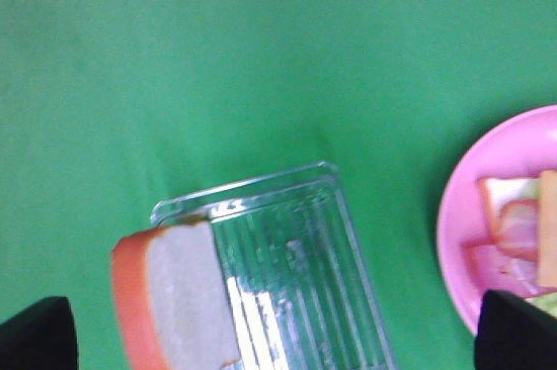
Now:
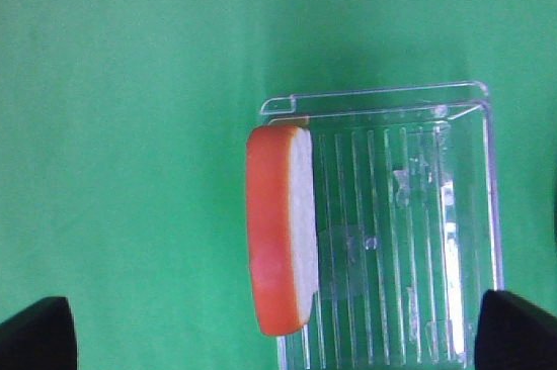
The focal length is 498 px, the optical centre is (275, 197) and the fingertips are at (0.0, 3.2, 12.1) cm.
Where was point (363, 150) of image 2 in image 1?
[258, 228]
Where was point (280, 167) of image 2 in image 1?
[137, 266]
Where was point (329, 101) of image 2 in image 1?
[209, 197]
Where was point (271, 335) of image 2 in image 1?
out of view
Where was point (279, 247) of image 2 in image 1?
[144, 332]
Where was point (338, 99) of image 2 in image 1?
[219, 194]
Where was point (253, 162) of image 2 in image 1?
[117, 265]
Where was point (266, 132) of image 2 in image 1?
[132, 238]
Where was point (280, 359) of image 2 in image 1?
out of view
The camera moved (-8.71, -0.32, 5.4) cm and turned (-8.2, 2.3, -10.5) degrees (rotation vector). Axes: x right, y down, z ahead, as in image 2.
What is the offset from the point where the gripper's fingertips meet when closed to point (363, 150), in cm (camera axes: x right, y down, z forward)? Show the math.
In image 1: (258, 228)
Lens distortion: small
With the camera's turn undone = (258, 228) rotated by (8.2, -2.3, 10.5) degrees = (239, 152)
Parallax in x = 239 − 363 = -124 px
Pixels from centre = 239 − 275 = -36 px
Depth = (focal length × move right − pixels from centre × move ahead) / parallax = (498 × (-8.71) − (-36) × 5.4) / (-124) = (-4337.58 − (-194.4)) / (-124) = -4143.18 / (-124) = 33.4 cm
Right of the camera = (x − centre x) × depth / focal length = (363 − 275) × 33.4 / 498 = 5.9 cm
Down from the camera = (y − centre y) × depth / focal length = (150 − 197) × 33.4 / 498 = -3.2 cm
From the fingertips = (right, down, depth) − fingertips = (5.9, -3.2, 33.4) − (0.0, 3.2, 12.1) = (5.9, -6.4, 21.3) cm
Is that point where the fingertips would close? no
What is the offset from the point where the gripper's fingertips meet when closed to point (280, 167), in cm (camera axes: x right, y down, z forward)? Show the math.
In image 1: (137, 266)
Lens distortion: small
With the camera's turn undone = (137, 266) rotated by (8.2, -2.3, 10.5) degrees = (112, 167)
Parallax in x = 112 − 280 = -168 px
Pixels from centre = 112 − 275 = -163 px
Depth = (focal length × move right − pixels from centre × move ahead) / parallax = (498 × (-8.71) − (-163) × 5.4) / (-168) = (-4337.58 − (-880.2)) / (-168) = -3457.38 / (-168) = 20.6 cm
Right of the camera = (x − centre x) × depth / focal length = (280 − 275) × 20.6 / 498 = 0.2 cm
Down from the camera = (y − centre y) × depth / focal length = (167 − 197) × 20.6 / 498 = -1.2 cm
From the fingertips = (right, down, depth) − fingertips = (0.2, -1.2, 20.6) − (0.0, 3.2, 12.1) = (0.2, -4.4, 8.5) cm
Is that point where the fingertips would close? no
